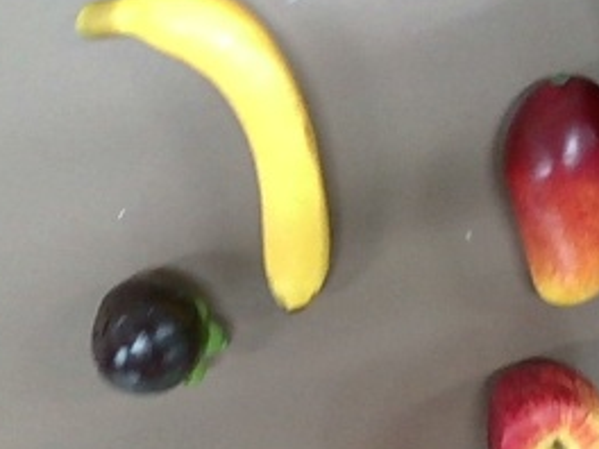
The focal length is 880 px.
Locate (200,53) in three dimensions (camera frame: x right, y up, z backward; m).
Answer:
(-0.047, 0.083, -0.432)

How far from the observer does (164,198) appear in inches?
19.16

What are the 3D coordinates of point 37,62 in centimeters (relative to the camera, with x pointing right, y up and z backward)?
(-13.4, 8.3, -46.5)

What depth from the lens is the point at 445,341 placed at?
50.8 cm

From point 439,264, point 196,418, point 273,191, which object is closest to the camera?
point 273,191

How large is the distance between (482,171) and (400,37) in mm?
85

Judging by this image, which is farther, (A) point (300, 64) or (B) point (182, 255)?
(B) point (182, 255)

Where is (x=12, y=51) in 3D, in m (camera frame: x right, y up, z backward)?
(-0.146, 0.089, -0.464)

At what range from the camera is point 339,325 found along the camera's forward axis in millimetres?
507

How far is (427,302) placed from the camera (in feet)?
1.643

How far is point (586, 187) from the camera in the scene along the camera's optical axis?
418 millimetres

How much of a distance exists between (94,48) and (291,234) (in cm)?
13.9

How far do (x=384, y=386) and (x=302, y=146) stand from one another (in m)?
0.163

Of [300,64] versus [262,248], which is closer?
[300,64]

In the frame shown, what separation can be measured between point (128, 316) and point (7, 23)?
161 mm

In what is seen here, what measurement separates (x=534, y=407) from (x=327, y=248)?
5.47 inches

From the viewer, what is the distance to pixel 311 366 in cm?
51.5

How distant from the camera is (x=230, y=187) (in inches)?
19.05

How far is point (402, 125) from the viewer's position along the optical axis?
18.49 inches

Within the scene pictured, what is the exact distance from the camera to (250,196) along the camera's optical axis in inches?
19.09

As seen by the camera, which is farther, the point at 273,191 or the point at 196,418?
the point at 196,418

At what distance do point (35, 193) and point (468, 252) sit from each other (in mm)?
239

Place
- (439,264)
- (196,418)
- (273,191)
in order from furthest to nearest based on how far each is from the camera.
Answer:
(196,418) → (439,264) → (273,191)
